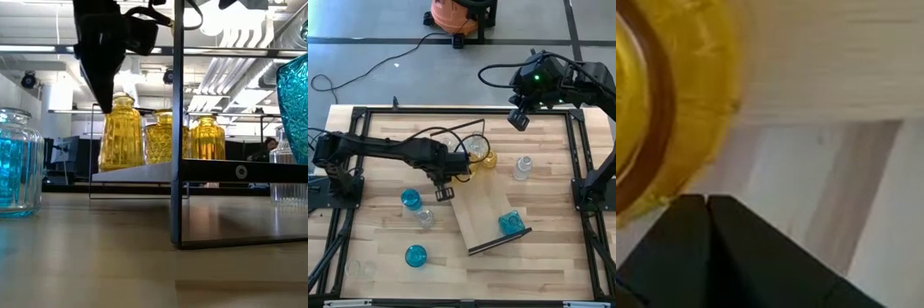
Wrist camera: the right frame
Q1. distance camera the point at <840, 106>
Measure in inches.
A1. 7.6

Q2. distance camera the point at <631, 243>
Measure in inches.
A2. 9.6

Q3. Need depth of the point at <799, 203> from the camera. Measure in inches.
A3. 9.6

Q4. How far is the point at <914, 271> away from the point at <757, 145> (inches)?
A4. 2.9

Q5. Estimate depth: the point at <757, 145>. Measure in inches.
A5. 9.4

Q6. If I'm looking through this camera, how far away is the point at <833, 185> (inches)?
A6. 9.6

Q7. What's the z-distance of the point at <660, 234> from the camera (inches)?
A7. 3.4

